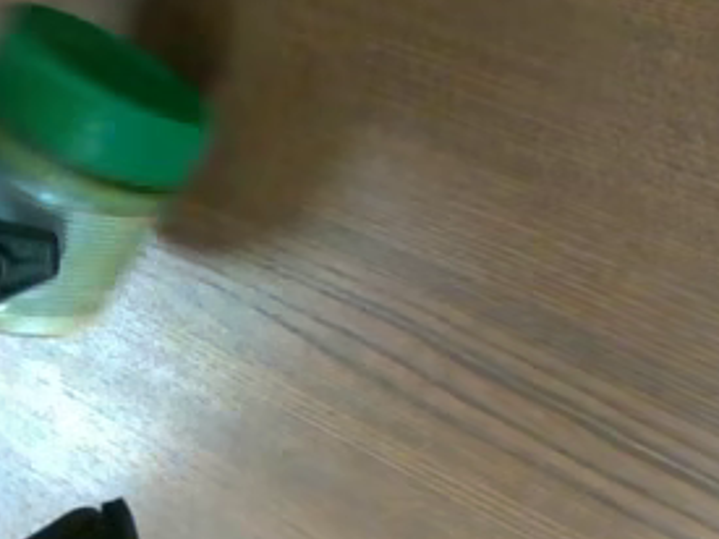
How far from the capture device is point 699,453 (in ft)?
0.78

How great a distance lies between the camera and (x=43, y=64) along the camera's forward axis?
0.770 feet

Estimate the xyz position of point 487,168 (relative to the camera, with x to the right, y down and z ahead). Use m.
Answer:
(0.039, -0.030, 0.253)

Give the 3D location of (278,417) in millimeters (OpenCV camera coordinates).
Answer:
(-28, 53, 312)

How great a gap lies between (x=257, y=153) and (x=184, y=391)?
0.328ft

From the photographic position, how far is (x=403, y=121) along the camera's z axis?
10.38 inches

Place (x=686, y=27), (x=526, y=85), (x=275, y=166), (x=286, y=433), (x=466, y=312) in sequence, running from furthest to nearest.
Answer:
(x=286, y=433)
(x=275, y=166)
(x=466, y=312)
(x=526, y=85)
(x=686, y=27)

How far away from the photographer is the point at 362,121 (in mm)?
271

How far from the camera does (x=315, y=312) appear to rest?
11.61 inches

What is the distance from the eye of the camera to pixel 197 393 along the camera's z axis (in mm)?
329

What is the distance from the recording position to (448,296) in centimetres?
26.9

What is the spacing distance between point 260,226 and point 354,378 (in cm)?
6.2

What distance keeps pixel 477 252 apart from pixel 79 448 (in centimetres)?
20.3

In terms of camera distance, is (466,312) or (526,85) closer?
(526,85)

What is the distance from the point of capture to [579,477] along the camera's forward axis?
259mm

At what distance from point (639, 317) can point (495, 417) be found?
0.06m

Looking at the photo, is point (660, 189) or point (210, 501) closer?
point (660, 189)

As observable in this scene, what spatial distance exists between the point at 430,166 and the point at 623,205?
6.1 centimetres

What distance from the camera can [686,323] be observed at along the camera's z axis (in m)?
0.23

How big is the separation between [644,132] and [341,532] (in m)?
0.18

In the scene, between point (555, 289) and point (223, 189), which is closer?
point (555, 289)

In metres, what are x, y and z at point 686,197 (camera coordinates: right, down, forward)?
(0.090, -0.020, 0.226)

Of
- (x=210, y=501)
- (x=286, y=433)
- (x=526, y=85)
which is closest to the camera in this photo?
(x=526, y=85)
